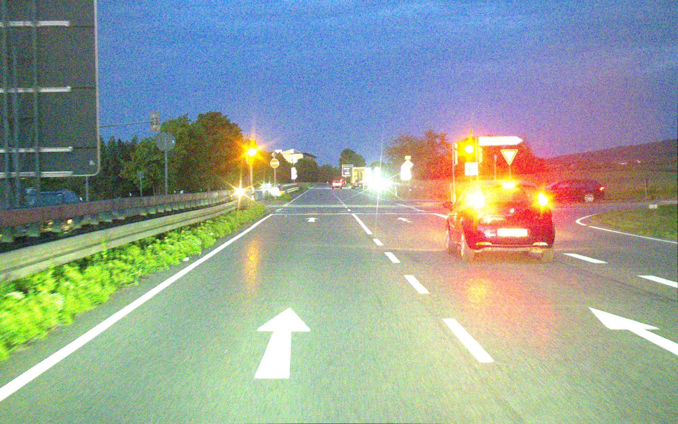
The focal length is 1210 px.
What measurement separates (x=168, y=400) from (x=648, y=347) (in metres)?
4.89

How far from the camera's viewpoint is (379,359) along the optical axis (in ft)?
33.3

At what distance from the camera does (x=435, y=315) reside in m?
13.4

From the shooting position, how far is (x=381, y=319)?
1310cm

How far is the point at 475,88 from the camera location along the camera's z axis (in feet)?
193

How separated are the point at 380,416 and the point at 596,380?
2.23 meters

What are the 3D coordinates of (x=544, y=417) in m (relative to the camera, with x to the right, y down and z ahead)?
(1.33, 1.33, 7.75)

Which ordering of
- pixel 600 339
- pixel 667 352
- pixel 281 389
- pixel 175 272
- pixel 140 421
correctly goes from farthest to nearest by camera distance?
pixel 175 272, pixel 600 339, pixel 667 352, pixel 281 389, pixel 140 421

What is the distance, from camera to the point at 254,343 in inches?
437

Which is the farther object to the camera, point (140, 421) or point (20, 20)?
point (20, 20)

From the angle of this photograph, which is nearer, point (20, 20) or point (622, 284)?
point (622, 284)

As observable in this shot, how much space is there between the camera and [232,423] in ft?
24.4

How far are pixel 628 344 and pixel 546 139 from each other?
5612cm

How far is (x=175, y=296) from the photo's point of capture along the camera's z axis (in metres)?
15.3

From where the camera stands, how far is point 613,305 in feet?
47.4

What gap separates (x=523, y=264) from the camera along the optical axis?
21.4 metres

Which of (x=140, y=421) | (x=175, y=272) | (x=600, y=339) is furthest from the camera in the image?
(x=175, y=272)

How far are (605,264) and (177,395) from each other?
1408 cm

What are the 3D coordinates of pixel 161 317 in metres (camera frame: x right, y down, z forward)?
(-1.90, 1.19, 13.14)

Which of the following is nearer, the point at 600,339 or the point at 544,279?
the point at 600,339

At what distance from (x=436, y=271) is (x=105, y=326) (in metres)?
8.43

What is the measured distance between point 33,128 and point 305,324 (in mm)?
9624

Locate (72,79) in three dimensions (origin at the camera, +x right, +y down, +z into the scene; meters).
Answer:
(-4.46, -2.14, 20.42)
